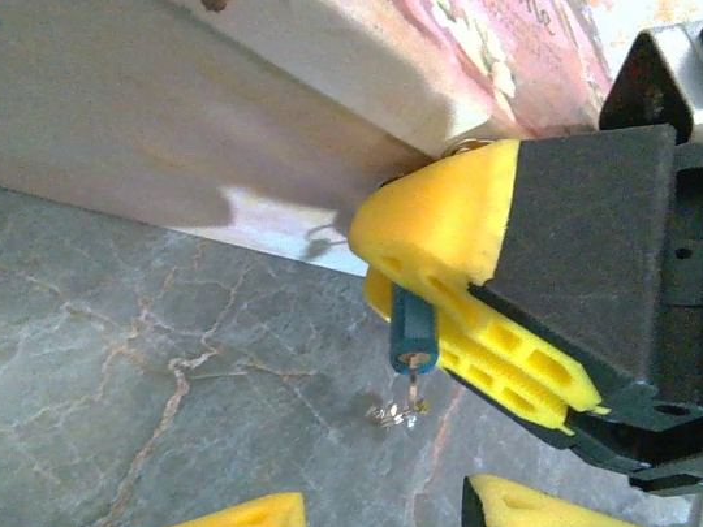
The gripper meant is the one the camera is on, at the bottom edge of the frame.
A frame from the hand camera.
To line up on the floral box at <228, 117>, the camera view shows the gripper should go up.
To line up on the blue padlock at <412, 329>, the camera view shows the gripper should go up.
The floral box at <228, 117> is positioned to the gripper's left.
